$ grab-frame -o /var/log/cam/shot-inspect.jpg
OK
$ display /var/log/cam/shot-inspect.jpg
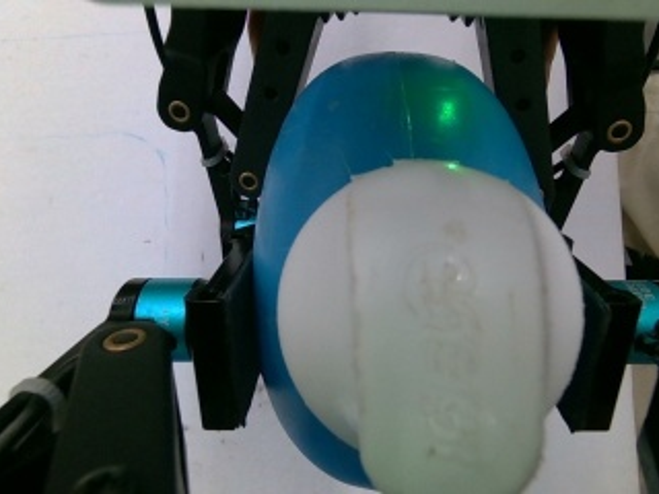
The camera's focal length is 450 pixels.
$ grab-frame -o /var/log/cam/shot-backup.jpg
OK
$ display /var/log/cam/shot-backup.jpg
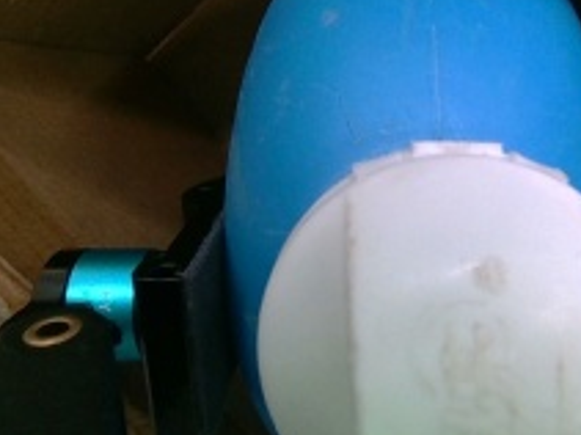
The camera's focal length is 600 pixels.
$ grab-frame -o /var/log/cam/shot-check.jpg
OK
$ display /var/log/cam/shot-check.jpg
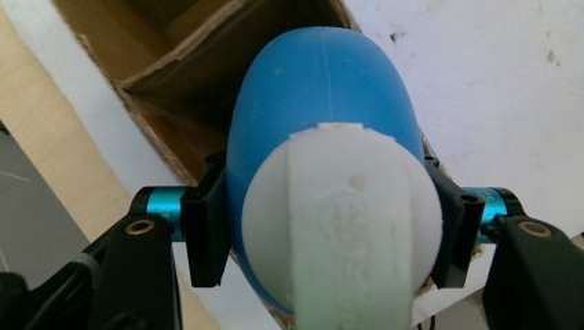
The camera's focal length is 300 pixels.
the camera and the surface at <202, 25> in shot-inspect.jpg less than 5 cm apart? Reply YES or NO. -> NO
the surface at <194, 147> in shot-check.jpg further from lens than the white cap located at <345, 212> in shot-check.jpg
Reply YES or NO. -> YES
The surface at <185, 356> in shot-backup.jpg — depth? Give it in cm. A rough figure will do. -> 8 cm
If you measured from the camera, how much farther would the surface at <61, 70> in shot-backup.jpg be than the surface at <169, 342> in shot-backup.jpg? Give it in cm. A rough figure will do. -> 9 cm
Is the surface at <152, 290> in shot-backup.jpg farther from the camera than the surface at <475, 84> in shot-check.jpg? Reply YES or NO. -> NO
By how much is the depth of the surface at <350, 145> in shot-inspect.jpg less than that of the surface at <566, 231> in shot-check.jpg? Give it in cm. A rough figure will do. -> 22 cm
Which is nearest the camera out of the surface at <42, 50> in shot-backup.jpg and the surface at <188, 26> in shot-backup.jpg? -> the surface at <42, 50> in shot-backup.jpg
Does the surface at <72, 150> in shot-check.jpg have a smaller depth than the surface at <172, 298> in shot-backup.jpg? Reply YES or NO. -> NO
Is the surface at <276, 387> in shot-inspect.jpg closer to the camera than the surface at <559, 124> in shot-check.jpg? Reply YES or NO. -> YES
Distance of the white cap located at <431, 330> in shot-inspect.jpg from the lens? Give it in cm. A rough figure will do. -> 5 cm
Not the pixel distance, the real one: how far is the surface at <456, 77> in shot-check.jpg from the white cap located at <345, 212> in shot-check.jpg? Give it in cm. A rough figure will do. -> 29 cm
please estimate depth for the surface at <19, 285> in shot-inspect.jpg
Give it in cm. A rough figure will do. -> 31 cm
